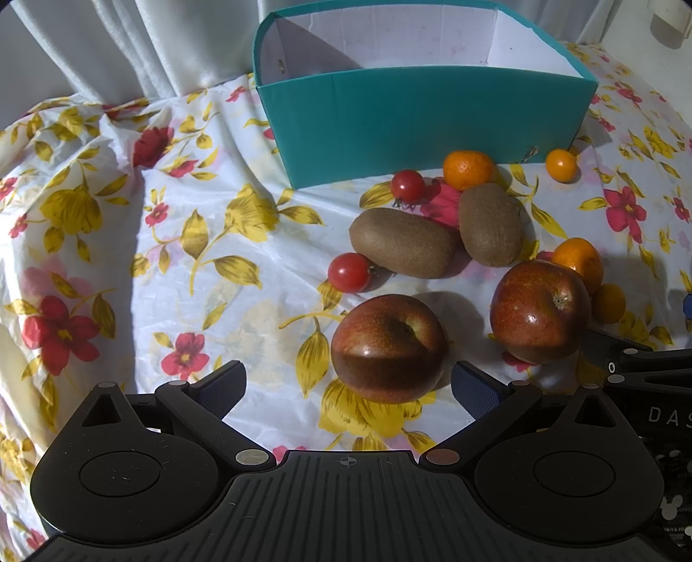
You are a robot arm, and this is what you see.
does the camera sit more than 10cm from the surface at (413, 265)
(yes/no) Yes
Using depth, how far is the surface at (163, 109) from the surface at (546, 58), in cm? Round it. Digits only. 49
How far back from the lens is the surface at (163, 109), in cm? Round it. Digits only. 36
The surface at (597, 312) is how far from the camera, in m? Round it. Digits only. 0.19
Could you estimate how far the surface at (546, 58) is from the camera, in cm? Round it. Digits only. 23
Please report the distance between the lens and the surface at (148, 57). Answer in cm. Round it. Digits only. 30
